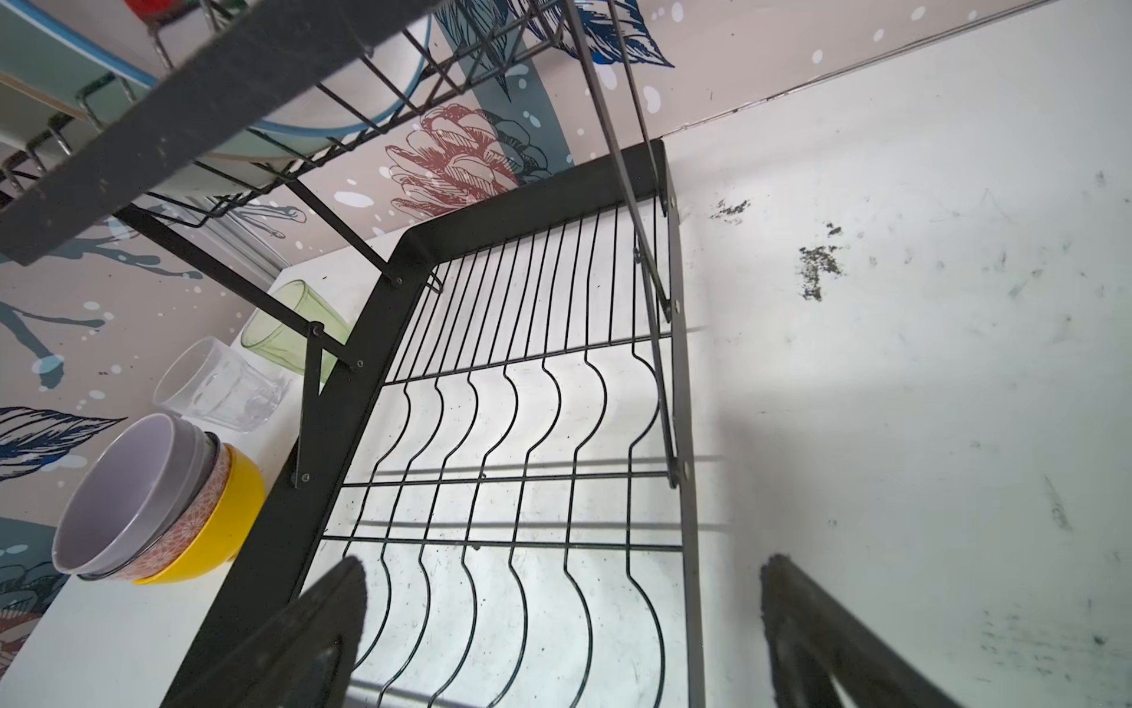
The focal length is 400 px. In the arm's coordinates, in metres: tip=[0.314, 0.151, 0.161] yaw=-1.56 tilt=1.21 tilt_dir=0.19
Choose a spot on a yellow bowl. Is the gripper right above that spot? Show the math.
Yellow bowl: at (218, 541)
Where the gripper would land: (684, 639)
Error right in the picture: about -0.363 m
Error up in the picture: about 0.079 m
Picture right, in the arm's axes = (cos(yaw), sin(yaw)) = (cos(-1.56), sin(-1.56)) = (0.011, -1.000)
Picture up, in the arm's axes = (-sin(yaw), cos(yaw)) = (1.000, 0.011)
Move = error right * picture right + error up * picture up = -0.363 * (0.011, -1.000) + 0.079 * (1.000, 0.011) = (0.075, 0.364) m
New position = tip + move = (0.314, 0.151) + (0.075, 0.364) = (0.389, 0.515) m
Length of the move = sqrt(0.075^2 + 0.364^2) = 0.372 m
Lined up (within 0.02 m)? 0.372 >= 0.02, so no
